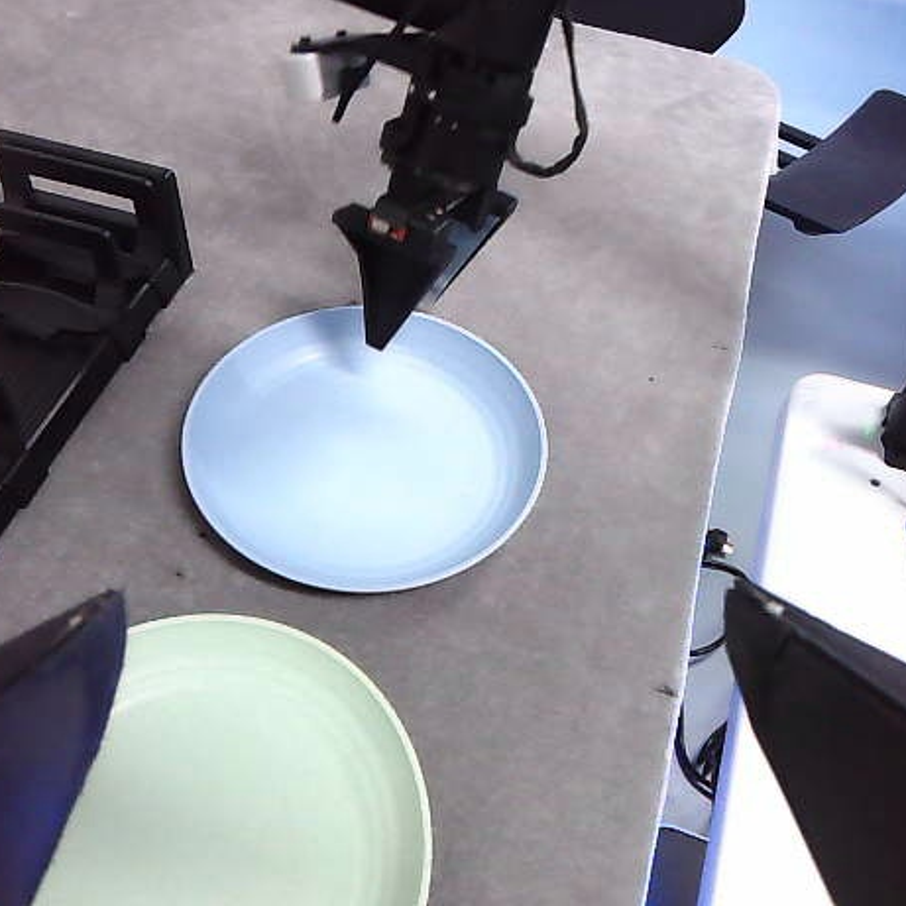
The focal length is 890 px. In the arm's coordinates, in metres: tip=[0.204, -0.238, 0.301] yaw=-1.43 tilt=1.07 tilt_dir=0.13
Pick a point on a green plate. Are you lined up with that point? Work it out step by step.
Green plate: pixel (252, 779)
Going straight down, the gripper lands: below the image
Gap right in the image ≈ -0.073 m
Gap up in the image ≈ 0.076 m
Image right, in the arm's axes = (cos(yaw), sin(yaw)) = (cos(-1.43), sin(-1.43)) = (0.140, -0.990)
Image up, in the arm's axes = (-sin(yaw), cos(yaw)) = (0.990, 0.140)
Move = gap right · image right + gap up · image up = -0.073 · (0.140, -0.990) + 0.076 · (0.990, 0.140) = (0.065, 0.083) m
New position = tip + move = (0.204, -0.238) + (0.065, 0.083) = (0.269, -0.155) m
Length of the move = √(0.065² + 0.083²) = 0.105 m
Lined up (within 0.02 m)? 0.105 ≥ 0.02, so no
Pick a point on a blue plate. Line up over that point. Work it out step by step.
Blue plate: pixel (358, 468)
Going straight down, the gripper lands: below the image
Gap right in the image ≈ -0.034 m
Gap up in the image ≈ 0.248 m
Image right, in the arm's axes = (cos(yaw), sin(yaw)) = (cos(-1.43), sin(-1.43)) = (0.140, -0.990)
Image up, in the arm's axes = (-sin(yaw), cos(yaw)) = (0.990, 0.140)
Move = gap right · image right + gap up · image up = -0.034 · (0.140, -0.990) + 0.248 · (0.990, 0.140) = (0.241, 0.068) m
New position = tip + move = (0.204, -0.238) + (0.241, 0.068) = (0.445, -0.170) m
Length of the move = √(0.241² + 0.068²) = 0.250 m
Lined up before the move (within 0.02 m)? 0.250 ≥ 0.02, so no
